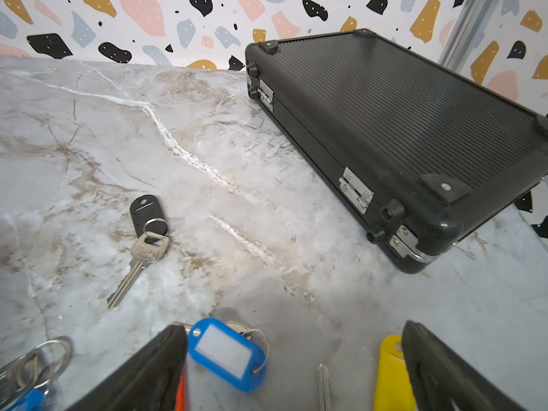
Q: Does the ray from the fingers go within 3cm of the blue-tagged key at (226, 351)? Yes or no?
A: No
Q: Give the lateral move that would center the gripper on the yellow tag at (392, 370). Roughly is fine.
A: 6cm to the right
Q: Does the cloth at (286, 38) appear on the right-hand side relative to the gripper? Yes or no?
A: This photo doesn't show any cloth.
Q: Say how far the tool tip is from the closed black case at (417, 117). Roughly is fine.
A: 19cm
